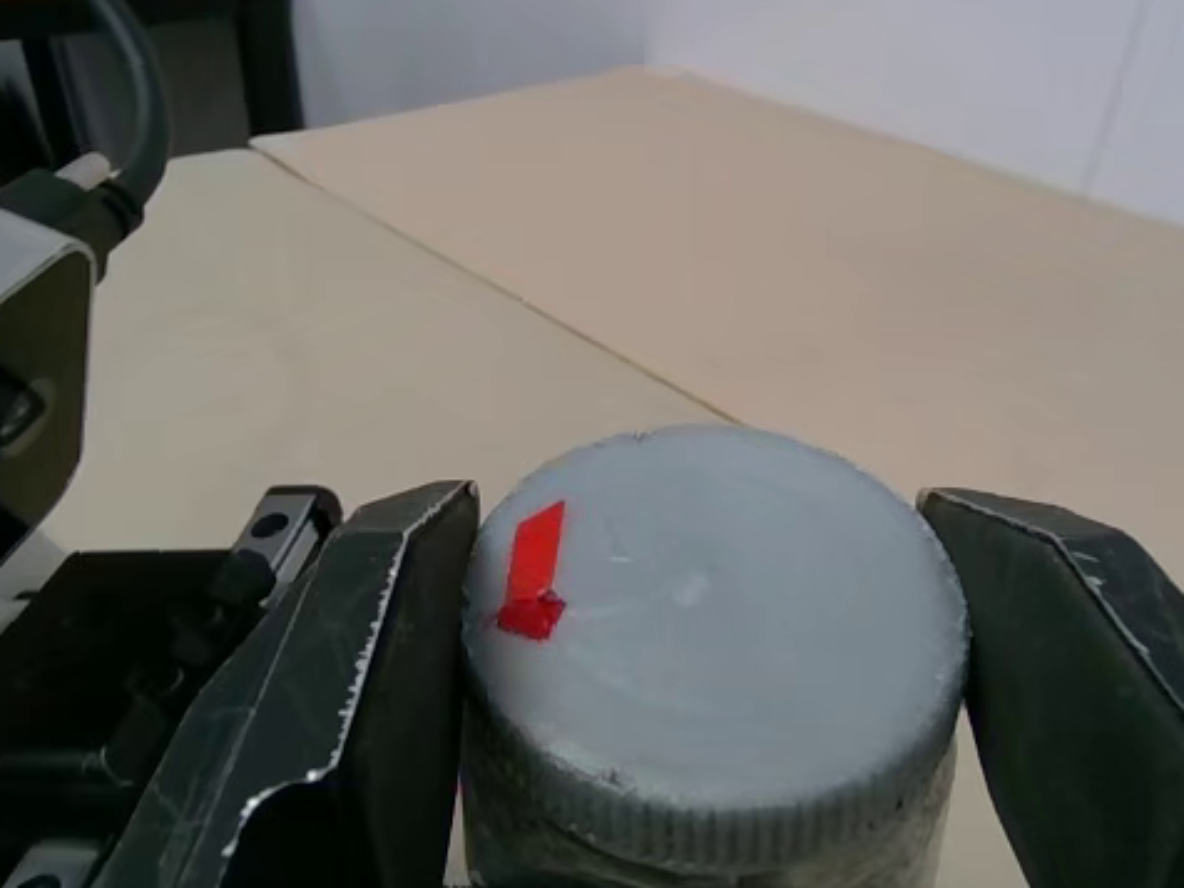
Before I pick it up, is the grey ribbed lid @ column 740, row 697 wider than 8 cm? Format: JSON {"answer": false}
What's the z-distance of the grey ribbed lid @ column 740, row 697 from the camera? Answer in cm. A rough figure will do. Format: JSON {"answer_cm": 8}
